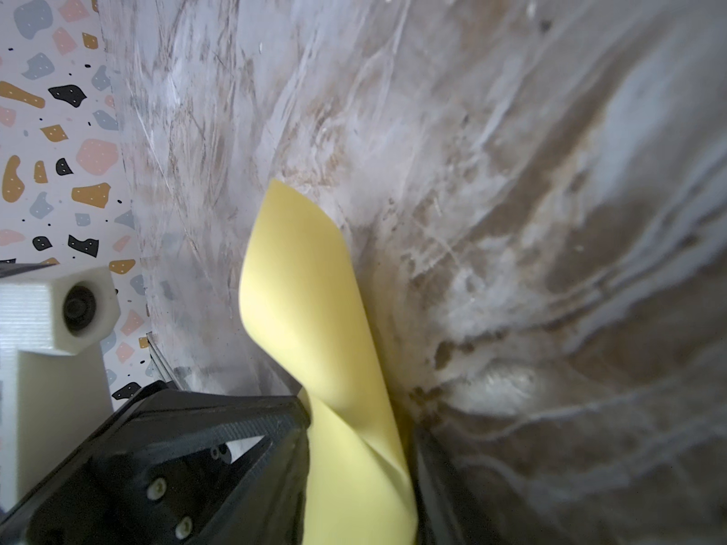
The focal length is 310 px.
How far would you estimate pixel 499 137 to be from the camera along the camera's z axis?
0.066 metres

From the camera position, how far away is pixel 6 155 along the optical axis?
17.96 inches

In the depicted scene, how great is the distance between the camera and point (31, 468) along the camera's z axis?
117 mm

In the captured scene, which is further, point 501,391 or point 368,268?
point 368,268

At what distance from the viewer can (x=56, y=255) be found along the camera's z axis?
1.651ft

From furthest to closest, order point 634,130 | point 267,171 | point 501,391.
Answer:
point 267,171 > point 501,391 > point 634,130

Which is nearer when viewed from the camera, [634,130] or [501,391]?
[634,130]

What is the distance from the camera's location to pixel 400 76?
82 millimetres

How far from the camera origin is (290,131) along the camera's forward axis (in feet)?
0.409

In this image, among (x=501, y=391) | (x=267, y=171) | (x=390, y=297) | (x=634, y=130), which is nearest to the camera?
(x=634, y=130)

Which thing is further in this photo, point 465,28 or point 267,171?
point 267,171

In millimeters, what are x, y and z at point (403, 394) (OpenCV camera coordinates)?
(13, 37, 99)

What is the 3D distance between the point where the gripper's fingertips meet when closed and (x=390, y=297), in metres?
0.044

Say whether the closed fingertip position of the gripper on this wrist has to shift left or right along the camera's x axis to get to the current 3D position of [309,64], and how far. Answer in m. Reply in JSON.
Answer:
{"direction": "left", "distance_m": 0.019}

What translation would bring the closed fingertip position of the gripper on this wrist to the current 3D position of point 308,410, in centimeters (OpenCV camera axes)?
(-2.6, 1.1, 4.9)

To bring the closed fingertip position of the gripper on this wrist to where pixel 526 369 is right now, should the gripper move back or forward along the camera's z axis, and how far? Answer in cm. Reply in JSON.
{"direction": "back", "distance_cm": 2.6}

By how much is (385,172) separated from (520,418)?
2.73 inches

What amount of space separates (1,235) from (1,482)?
0.565 metres

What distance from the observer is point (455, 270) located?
0.258 feet

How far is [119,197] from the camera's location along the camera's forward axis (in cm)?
54.8

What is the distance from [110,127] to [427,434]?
700 millimetres

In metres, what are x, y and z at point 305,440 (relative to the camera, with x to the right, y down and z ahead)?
(-0.018, 0.050, 0.097)

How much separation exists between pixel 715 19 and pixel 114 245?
717 mm

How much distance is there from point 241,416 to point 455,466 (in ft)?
0.320

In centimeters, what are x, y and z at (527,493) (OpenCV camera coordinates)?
(3.9, 4.9, 7.4)

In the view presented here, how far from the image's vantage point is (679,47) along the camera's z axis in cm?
4.6
